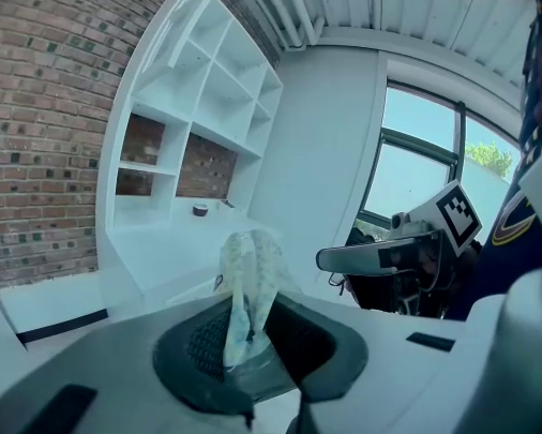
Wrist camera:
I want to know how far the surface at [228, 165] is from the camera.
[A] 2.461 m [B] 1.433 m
[B] 1.433 m
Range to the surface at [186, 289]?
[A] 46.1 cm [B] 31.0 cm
[A] 46.1 cm
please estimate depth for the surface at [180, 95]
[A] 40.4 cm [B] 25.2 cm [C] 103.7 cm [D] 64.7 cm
[D] 64.7 cm
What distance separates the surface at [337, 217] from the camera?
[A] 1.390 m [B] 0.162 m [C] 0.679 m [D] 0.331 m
[A] 1.390 m
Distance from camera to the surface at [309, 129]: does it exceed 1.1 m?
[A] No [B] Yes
[B] Yes
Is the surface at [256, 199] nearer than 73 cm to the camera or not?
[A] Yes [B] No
[B] No
